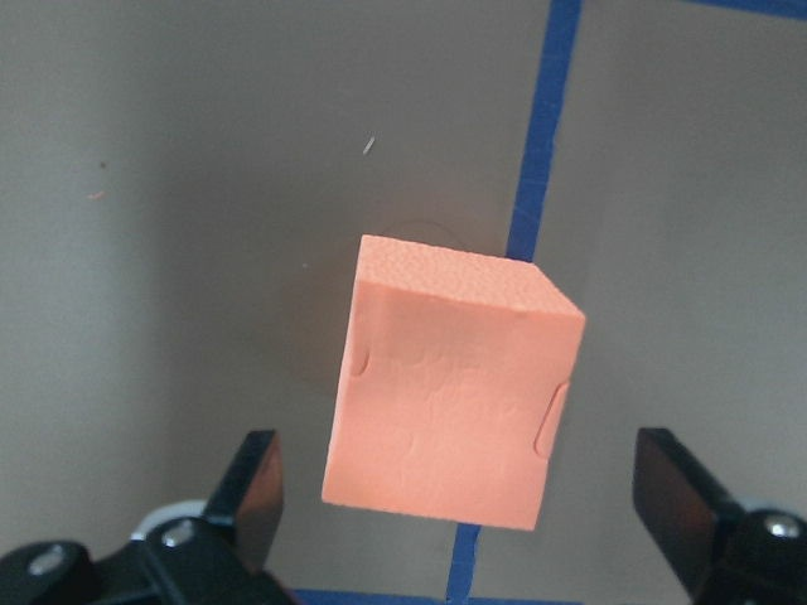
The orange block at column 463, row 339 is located 32 mm from the end effector's fingertips.
